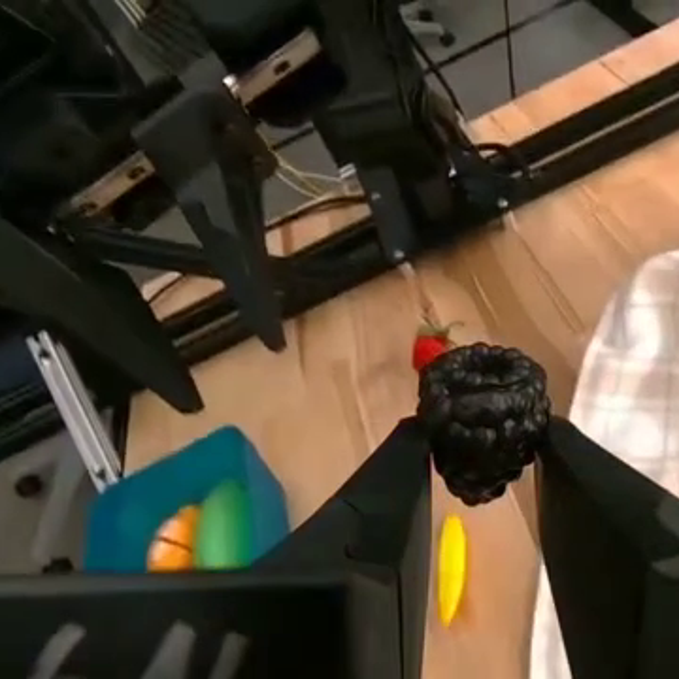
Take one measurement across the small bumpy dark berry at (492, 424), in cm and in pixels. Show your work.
True size ≈ 2.5 cm
Endpoints: (465, 346), (512, 482)
Apparent size = √((512 - 465)² + (482 - 346)²) = 144 px
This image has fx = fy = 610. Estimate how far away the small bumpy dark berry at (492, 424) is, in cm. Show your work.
Distance from the camera = focal length × true size / apparent size = 610 × 2.5 / 144 = 10.6 cm
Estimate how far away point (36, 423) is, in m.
0.620
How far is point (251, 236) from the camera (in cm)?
20.1
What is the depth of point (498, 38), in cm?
276.7
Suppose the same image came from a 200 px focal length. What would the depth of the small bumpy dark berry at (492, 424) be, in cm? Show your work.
Distance from the camera = focal length × true size / apparent size = 200 × 2.5 / 144 = 3.5 cm
